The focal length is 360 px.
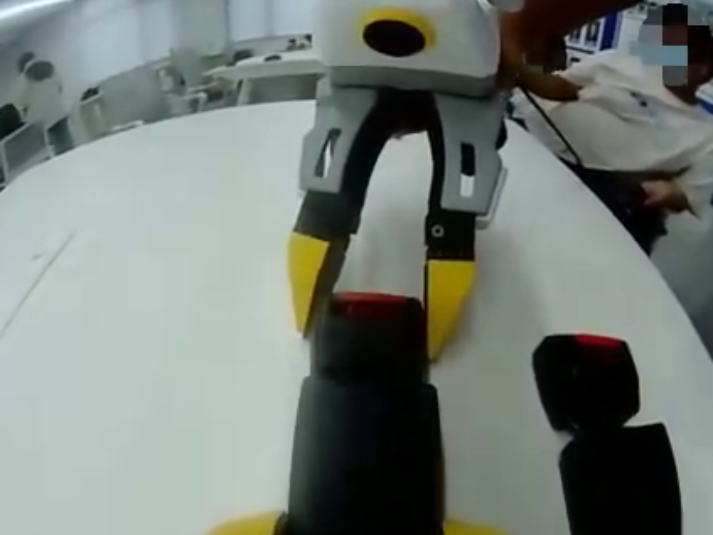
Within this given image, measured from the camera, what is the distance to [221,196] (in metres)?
0.307

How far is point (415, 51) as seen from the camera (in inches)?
5.34

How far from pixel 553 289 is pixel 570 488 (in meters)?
0.141

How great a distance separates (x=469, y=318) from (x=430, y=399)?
81 millimetres

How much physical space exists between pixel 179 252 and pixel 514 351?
0.230 meters

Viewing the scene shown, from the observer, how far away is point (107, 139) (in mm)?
615

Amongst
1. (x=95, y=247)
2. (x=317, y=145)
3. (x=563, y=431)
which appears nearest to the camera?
(x=563, y=431)

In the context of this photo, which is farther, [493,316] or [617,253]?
[617,253]

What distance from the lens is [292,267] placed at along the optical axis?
0.569 ft

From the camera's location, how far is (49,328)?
0.594 feet

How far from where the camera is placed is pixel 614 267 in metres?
0.249

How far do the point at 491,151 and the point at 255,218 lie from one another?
0.605 ft

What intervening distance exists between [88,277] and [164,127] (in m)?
0.486

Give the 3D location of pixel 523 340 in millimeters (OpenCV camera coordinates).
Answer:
(93, 36, 180)

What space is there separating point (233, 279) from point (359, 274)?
0.257ft

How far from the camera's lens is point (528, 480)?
0.386ft

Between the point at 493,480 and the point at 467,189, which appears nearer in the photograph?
the point at 493,480

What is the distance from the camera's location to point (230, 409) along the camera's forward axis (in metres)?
0.143

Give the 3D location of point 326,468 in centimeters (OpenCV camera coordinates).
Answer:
(-0.9, 5.9, 9.4)

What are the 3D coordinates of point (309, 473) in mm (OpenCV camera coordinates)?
(-15, 61, 94)

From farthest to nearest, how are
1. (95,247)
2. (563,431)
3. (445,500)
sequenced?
1. (95,247)
2. (563,431)
3. (445,500)

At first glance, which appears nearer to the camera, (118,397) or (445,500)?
(445,500)

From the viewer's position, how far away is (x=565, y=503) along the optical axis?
0.349 ft
